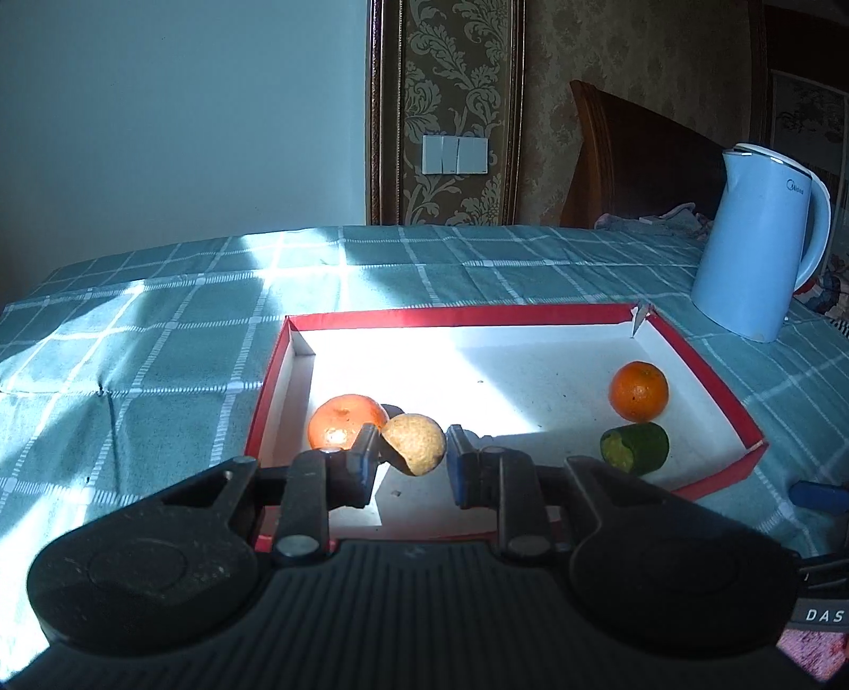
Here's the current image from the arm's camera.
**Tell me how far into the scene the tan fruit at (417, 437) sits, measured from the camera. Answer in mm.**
Roughly 153 millimeters.

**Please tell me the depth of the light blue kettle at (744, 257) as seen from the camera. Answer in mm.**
Roughly 341 millimeters.

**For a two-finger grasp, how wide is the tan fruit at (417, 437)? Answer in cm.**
Roughly 2.0 centimeters.

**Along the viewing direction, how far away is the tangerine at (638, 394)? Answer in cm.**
Roughly 23.1 centimeters.

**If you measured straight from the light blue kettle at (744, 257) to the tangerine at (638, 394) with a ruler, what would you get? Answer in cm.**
Roughly 29.9 centimeters.

